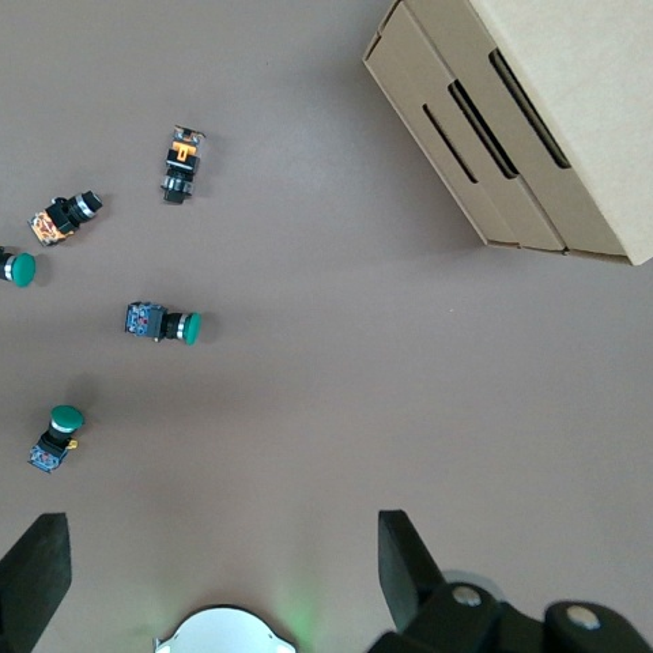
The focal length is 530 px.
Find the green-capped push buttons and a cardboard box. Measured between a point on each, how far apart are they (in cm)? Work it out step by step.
Green-capped push buttons: pixel (163, 323), depth ≈ 58.9 cm
Cardboard box: pixel (555, 123), depth ≈ 32.0 cm
Difference across the image ≈ 31.2 cm
Depth difference = 58.9 − 32.0 = 26.9 cm
Total distance = √(difference across the image² + depth difference²) = √(31.2² + 26.9²) = 41.2 cm
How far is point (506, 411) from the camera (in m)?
0.623
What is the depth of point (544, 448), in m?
0.632
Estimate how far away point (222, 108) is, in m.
0.561
